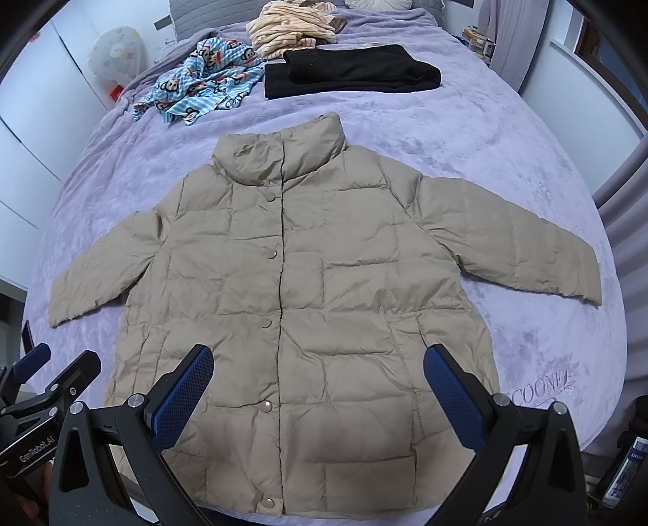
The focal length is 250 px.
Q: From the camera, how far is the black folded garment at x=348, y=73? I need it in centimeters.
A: 49
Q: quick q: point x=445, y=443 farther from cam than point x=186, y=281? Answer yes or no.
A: No
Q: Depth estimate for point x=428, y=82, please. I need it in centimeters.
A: 47
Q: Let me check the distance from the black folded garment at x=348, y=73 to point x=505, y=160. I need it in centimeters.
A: 45
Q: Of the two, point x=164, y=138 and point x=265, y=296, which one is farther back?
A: point x=164, y=138
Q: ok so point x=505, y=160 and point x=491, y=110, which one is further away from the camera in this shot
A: point x=491, y=110
